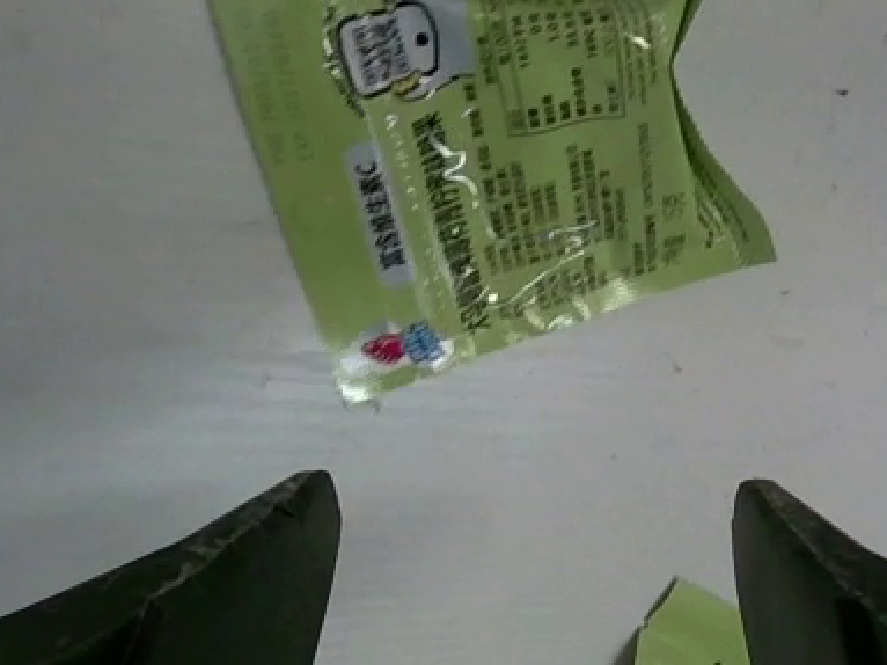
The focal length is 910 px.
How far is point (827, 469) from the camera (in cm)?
28.3
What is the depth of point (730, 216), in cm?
20.8
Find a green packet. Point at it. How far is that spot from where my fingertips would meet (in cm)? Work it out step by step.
Where the fingertips would meet: at (530, 498), depth ~ 14.9 cm
Green packet: at (492, 172), depth ~ 19.1 cm
Ahead = object depth - fingertip depth = 19.1 - 14.9 = 4.2 cm
Right of the fingertips ~ -1.0 cm
Down from the fingertips ~ -6.4 cm
Distance = sqrt(ahead**2 + right**2 + down**2) = sqrt(4.2**2 + (-1.0)**2 + (-6.4)**2) = 7.7 cm
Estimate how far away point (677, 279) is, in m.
0.217
